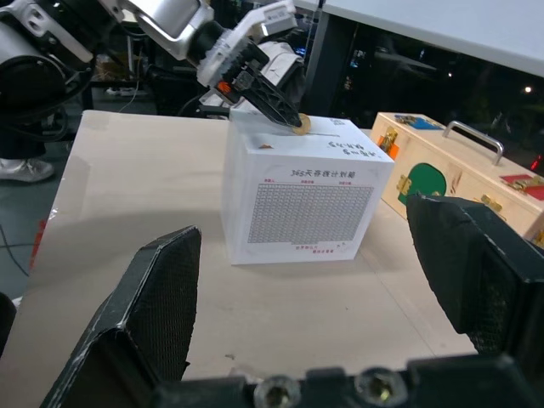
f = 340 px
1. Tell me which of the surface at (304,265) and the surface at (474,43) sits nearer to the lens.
The surface at (304,265), I think.
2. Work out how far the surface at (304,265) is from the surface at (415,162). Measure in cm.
Best guess: 24.6cm.
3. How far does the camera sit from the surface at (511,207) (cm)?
The depth is 40.9cm.
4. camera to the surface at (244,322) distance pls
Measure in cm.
Looks like 34.3cm.
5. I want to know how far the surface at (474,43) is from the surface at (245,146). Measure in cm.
~83.6cm
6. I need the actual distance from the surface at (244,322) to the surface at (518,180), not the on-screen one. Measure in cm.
roughly 40.1cm
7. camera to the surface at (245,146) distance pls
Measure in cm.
Depth: 31.3cm.
